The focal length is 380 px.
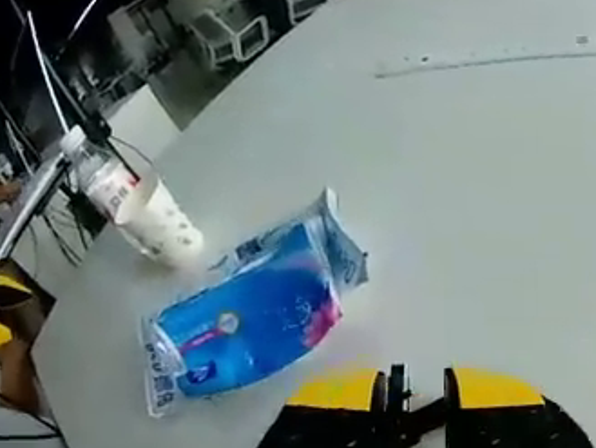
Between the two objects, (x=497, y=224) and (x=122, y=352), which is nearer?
(x=497, y=224)

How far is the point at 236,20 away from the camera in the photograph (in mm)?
3035

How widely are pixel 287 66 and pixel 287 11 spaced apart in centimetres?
254.3

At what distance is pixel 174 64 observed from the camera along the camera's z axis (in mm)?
4458

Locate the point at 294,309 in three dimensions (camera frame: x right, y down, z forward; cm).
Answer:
(-0.4, 5.1, 23.0)

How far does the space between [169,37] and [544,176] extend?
5295 millimetres

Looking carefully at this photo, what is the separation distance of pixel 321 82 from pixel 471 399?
0.52 m

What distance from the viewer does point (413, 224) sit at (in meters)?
0.26

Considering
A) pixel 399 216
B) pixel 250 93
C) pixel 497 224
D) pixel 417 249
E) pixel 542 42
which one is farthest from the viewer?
pixel 250 93

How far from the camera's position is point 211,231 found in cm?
40.6

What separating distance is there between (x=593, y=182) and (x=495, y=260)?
89 mm

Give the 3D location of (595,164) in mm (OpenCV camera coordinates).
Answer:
(198, -39, 200)

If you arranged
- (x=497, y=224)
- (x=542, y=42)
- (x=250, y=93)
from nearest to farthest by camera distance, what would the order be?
(x=497, y=224) < (x=542, y=42) < (x=250, y=93)

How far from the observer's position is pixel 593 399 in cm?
12.3

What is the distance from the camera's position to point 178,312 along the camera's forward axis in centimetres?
25.4

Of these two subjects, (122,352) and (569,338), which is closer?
(569,338)

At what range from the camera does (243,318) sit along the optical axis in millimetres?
246

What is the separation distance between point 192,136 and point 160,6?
16.156 ft

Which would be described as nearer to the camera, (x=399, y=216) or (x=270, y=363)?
(x=270, y=363)

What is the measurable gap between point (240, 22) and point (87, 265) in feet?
9.86

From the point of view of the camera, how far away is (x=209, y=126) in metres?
0.67

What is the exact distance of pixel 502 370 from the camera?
16.2 cm

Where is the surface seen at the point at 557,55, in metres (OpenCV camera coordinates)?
(0.257, -0.175, 0.299)
